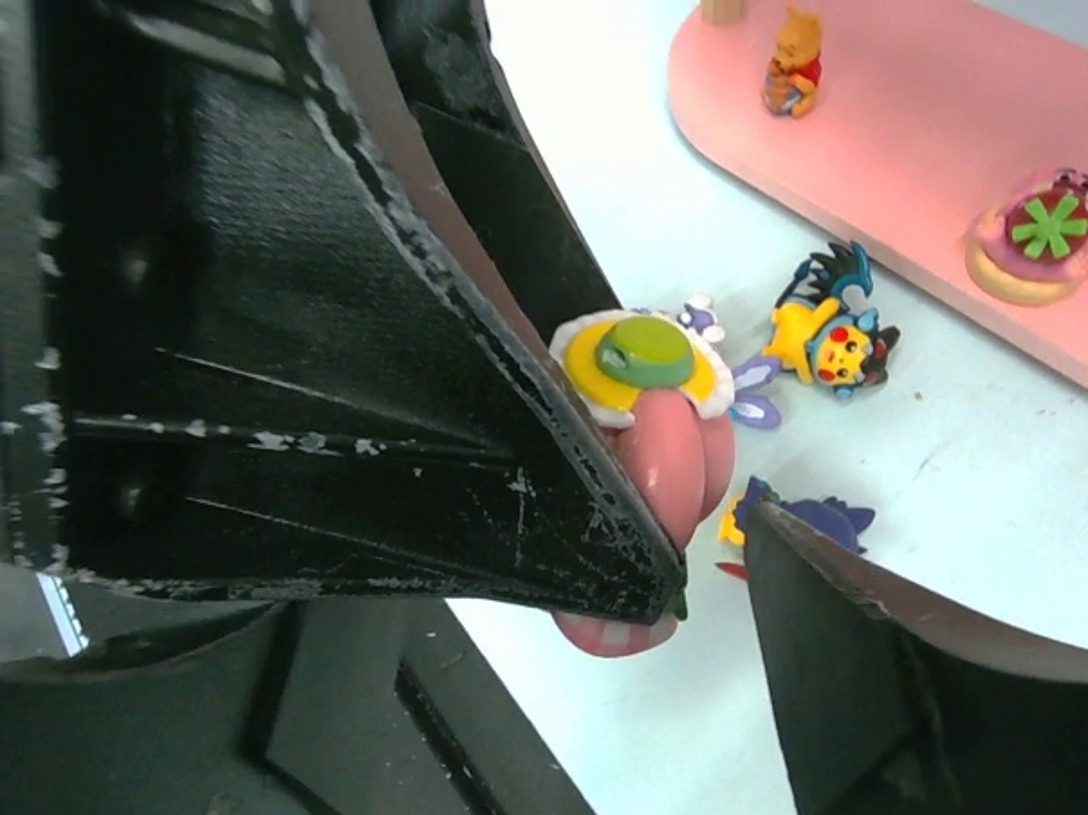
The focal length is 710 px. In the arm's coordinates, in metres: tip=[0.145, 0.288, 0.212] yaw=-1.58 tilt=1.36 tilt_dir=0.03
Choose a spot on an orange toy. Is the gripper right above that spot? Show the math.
Orange toy: at (791, 62)
Going straight down, the gripper lands at: (579, 517)
Offset right in the image ≈ 0.092 m
Offset up in the image ≈ 0.295 m
Image right, in the arm's axes = (cos(yaw), sin(yaw)) = (cos(-1.58), sin(-1.58)) = (-0.009, -1.000)
Image up, in the arm's axes = (-sin(yaw), cos(yaw)) = (1.000, -0.009)
Move = offset right × image right + offset up × image up = 0.092 × (-0.009, -1.000) + 0.295 × (1.000, -0.009) = (0.294, -0.095) m
Target = tip + move = (0.145, 0.288) + (0.294, -0.095) = (0.439, 0.193) m
Distance to move = √(0.294² + (-0.095)²) = 0.309 m
Lined up (within 0.02 m)? 0.309 ≥ 0.02, so no
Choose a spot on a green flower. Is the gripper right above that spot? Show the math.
Green flower: at (1038, 226)
Going straight down, the gripper lands at: (579, 517)
Offset right in the image ≈ 0.175 m
Offset up in the image ≈ 0.158 m
Image right, in the arm's axes = (cos(yaw), sin(yaw)) = (cos(-1.58), sin(-1.58)) = (-0.009, -1.000)
Image up, in the arm's axes = (-sin(yaw), cos(yaw)) = (1.000, -0.009)
Move = offset right × image right + offset up × image up = 0.175 × (-0.009, -1.000) + 0.158 × (1.000, -0.009) = (0.156, -0.176) m
Target = tip + move = (0.145, 0.288) + (0.156, -0.176) = (0.301, 0.112) m
Distance to move = √(0.156² + (-0.176)²) = 0.235 m
Lined up (within 0.02 m)? 0.235 ≥ 0.02, so no
